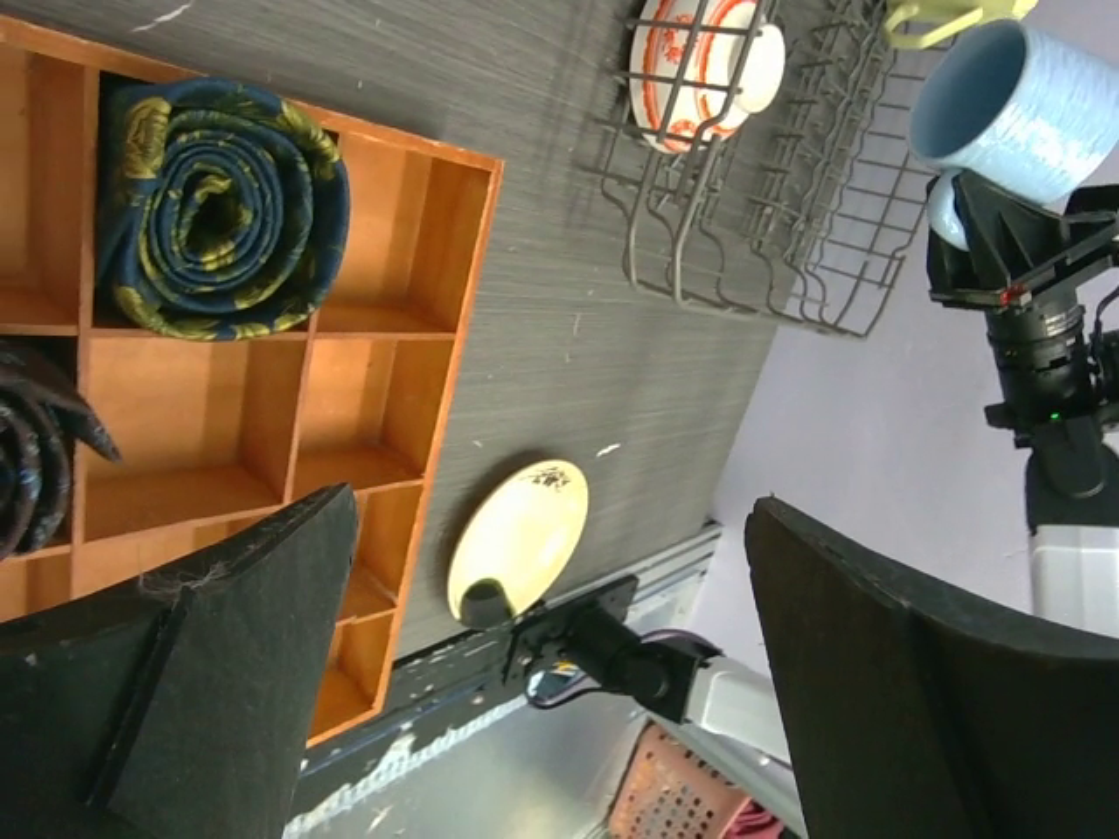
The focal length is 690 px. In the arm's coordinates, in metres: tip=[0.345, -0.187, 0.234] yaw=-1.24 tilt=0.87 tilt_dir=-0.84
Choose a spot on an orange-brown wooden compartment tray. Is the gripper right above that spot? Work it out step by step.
Orange-brown wooden compartment tray: at (228, 429)
Going straight down, the gripper lands at: (193, 285)
Offset right in the picture ≈ 0.011 m
Offset up in the picture ≈ -0.087 m
Picture right, in the arm's axes = (cos(yaw), sin(yaw)) = (cos(-1.24), sin(-1.24)) = (0.325, -0.946)
Picture up, in the arm's axes = (-sin(yaw), cos(yaw)) = (0.946, 0.325)
Move = offset right × picture right + offset up × picture up = 0.011 × (0.325, -0.946) + (-0.087) × (0.946, 0.325) = (-0.079, -0.039) m
Target = tip + move = (0.345, -0.187) + (-0.079, -0.039) = (0.266, -0.226) m
Length of the move = √((-0.079)² + (-0.039)²) = 0.088 m
Lined up (within 0.02 m)? 0.088 ≥ 0.02, so no
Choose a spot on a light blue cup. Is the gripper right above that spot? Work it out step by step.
Light blue cup: at (1016, 109)
Going straight down, the gripper lands at: (193, 285)
Offset right in the picture ≈ 0.425 m
Offset up in the picture ≈ 0.035 m
Picture right, in the arm's axes = (cos(yaw), sin(yaw)) = (cos(-1.24), sin(-1.24)) = (0.325, -0.946)
Picture up, in the arm's axes = (-sin(yaw), cos(yaw)) = (0.946, 0.325)
Move = offset right × picture right + offset up × picture up = 0.425 × (0.325, -0.946) + 0.035 × (0.946, 0.325) = (0.171, -0.391) m
Target = tip + move = (0.345, -0.187) + (0.171, -0.391) = (0.516, -0.578) m
Length of the move = √(0.171² + (-0.391)²) = 0.427 m
Lined up (within 0.02 m)? 0.427 ≥ 0.02, so no
